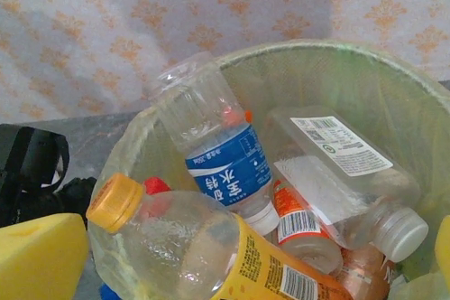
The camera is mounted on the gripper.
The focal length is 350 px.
- Measuring sideways from the white-labelled bottle at (362, 195), which edge of the frame, left or right, could a ruler reach in the shortest distance?
= right
- Is pulling the white-labelled bottle at (362, 195) to the right in the photo a way to move it away from the upended blue-banded bottle at (201, 115)?
= yes
- A curtain is lowered over the photo from its top edge. Which of the white-labelled bottle at (362, 195) or the upended blue-banded bottle at (201, 115) gets covered first?
= the upended blue-banded bottle
